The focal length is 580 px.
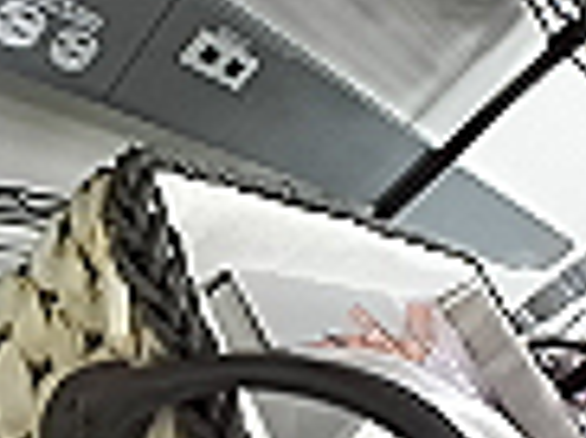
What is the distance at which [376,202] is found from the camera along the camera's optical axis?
804 mm

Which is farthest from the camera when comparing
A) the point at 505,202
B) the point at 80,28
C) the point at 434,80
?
the point at 505,202

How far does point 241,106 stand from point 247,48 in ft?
0.211

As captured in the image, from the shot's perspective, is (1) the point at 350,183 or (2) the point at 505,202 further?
(2) the point at 505,202

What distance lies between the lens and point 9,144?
535 millimetres

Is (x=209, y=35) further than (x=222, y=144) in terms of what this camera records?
No

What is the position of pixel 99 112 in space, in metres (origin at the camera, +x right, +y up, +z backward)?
(-0.173, 0.095, -0.544)

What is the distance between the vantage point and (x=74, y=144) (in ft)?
1.848

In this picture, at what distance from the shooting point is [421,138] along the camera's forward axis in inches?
29.33

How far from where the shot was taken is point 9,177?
22.09 inches

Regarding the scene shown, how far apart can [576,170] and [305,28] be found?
771 mm

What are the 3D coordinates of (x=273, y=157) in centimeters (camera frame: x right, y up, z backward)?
(-2.0, 6.6, -64.0)

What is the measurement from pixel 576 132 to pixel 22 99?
871mm

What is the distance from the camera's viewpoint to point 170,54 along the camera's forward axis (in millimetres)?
481

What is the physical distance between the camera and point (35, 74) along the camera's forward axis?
443 mm

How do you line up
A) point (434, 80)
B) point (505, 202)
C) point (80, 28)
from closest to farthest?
point (80, 28), point (434, 80), point (505, 202)

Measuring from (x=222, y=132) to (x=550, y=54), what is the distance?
41.6cm

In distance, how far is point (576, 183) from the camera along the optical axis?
46.02 inches

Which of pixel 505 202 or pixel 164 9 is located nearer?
pixel 164 9

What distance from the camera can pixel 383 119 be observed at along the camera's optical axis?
67.5 centimetres

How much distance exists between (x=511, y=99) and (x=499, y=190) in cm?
29.0

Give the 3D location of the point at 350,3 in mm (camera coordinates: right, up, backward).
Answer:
(60, 216, -587)

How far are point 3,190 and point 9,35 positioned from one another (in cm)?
16.3
